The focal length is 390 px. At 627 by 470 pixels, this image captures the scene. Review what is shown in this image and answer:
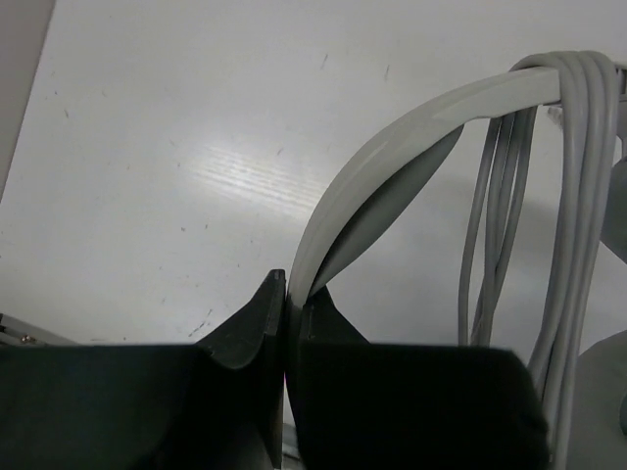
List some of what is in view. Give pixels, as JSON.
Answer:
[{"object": "thin grey cable", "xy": [578, 157]}]

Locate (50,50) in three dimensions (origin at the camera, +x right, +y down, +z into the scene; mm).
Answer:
(-288, -206, 417)

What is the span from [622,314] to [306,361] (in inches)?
18.07

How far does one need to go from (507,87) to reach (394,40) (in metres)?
0.324

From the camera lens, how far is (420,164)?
10.9 centimetres

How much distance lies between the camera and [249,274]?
407mm

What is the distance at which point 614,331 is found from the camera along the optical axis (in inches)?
14.71

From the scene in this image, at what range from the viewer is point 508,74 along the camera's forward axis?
10.4 centimetres

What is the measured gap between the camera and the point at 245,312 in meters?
0.100

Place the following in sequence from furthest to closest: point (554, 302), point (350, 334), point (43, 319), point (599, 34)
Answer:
point (43, 319) > point (599, 34) > point (554, 302) > point (350, 334)

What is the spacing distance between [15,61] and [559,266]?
513 millimetres

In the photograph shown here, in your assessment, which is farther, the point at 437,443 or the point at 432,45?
the point at 432,45

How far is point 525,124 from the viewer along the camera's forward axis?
13.6 centimetres

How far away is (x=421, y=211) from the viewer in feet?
1.272

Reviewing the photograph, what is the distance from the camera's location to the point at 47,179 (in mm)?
423

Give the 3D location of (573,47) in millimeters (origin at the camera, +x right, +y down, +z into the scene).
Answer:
(252, -185, 369)

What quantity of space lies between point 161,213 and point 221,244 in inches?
2.94
